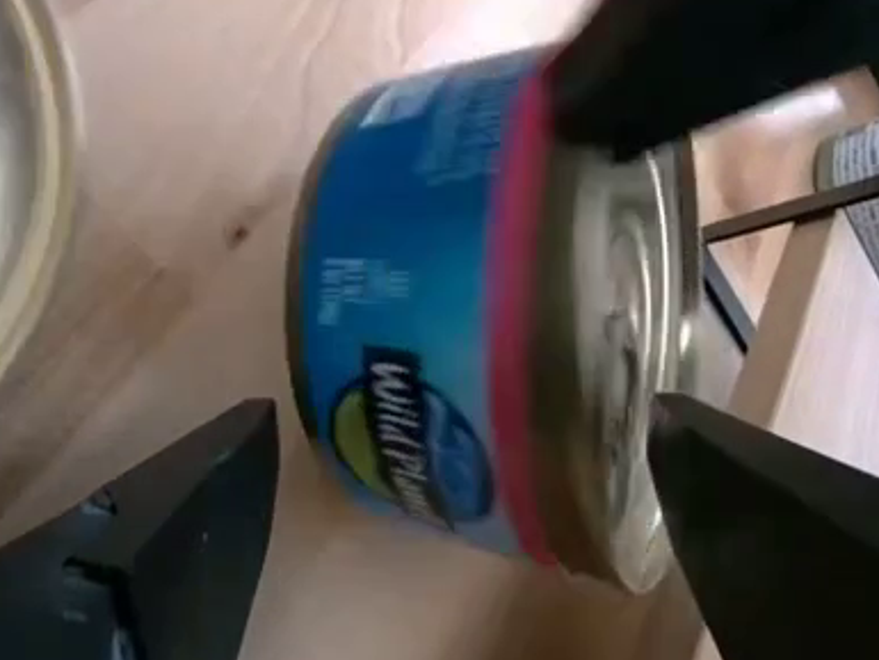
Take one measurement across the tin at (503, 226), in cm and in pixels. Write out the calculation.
Actual size: about 6.9 cm
Opposite edges: (462, 537), (527, 50)
Size in the image = sqrt((527 - 462)^2 + (537 - 50)^2) = 491 px
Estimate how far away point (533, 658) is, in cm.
16.1
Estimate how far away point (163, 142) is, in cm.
13.1
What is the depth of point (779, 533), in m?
0.08
